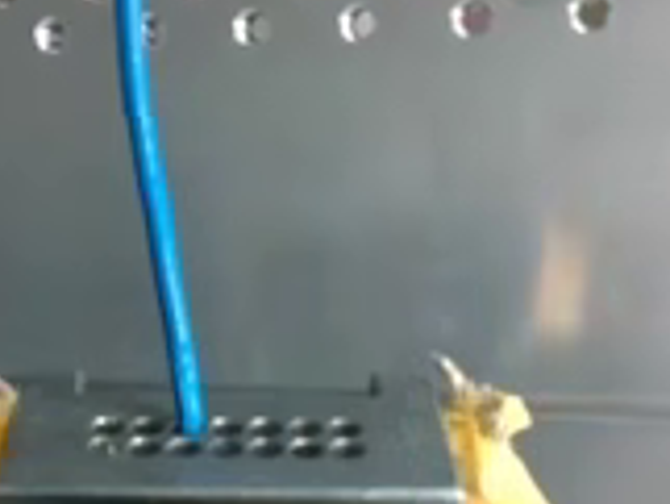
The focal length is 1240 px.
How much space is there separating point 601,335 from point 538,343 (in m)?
0.011

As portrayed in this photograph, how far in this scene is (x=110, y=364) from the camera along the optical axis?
0.254 meters

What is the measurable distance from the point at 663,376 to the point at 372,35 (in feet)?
0.269

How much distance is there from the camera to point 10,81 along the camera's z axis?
0.815ft

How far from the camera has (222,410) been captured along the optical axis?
0.123m

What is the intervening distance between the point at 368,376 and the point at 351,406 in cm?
12.0

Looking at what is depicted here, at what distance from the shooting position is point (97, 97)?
0.806 ft

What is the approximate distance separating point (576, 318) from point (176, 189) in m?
0.080

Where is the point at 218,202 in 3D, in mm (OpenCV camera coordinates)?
(-23, -10, 244)

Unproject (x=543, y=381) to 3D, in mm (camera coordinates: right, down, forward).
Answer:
(39, 24, 238)

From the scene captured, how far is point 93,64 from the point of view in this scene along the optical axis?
0.245 m

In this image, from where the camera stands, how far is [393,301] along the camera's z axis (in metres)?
0.241

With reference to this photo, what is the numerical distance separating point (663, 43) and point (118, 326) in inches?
4.54

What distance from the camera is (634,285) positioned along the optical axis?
0.232 metres

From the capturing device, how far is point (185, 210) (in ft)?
0.807

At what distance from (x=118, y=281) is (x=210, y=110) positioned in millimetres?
39

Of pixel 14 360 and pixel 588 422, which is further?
pixel 14 360

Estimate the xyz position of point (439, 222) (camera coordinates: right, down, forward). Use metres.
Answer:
(0.019, -0.005, 0.237)

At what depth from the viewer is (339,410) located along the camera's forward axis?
0.406 feet
